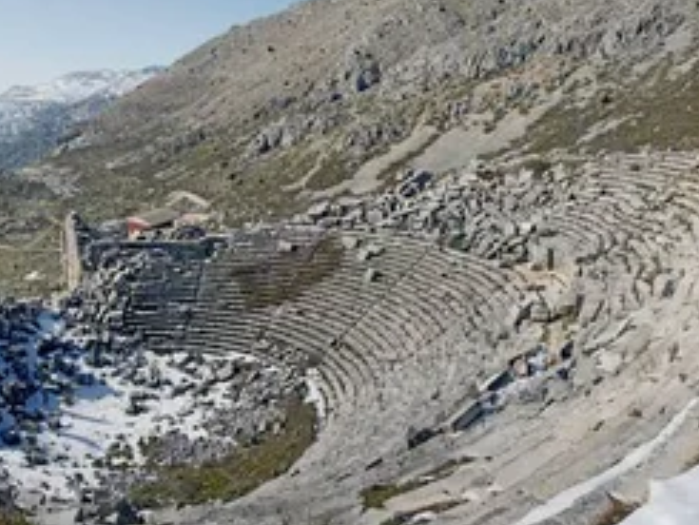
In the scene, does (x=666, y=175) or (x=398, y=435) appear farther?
(x=666, y=175)

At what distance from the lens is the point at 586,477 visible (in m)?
10.4

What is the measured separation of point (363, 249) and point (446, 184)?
1013 cm

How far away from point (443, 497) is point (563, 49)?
62.9m

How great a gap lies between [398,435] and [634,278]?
818cm

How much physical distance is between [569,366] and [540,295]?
23.4ft

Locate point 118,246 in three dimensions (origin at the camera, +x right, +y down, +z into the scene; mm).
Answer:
(-11468, -781, 39758)

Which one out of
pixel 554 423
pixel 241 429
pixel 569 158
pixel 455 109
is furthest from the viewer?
pixel 455 109

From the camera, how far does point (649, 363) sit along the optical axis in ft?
52.2

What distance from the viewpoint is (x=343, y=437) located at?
22191 millimetres

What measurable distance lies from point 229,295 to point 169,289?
2724 millimetres

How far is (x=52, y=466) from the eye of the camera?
2299 centimetres

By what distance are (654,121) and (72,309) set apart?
32484 millimetres

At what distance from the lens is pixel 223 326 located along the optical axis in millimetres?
34199

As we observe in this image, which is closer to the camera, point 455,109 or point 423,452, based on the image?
point 423,452

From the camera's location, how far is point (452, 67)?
78.7 meters

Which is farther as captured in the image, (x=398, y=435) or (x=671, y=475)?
(x=398, y=435)

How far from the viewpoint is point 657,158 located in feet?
109

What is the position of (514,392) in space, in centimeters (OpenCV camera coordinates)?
(357, 283, 1863)

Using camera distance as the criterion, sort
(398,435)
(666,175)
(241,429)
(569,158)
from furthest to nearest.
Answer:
(569,158), (666,175), (241,429), (398,435)

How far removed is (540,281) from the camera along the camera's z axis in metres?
26.8

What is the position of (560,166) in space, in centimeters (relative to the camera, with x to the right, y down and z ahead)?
(945, -438, 3813)

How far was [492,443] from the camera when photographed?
15346mm
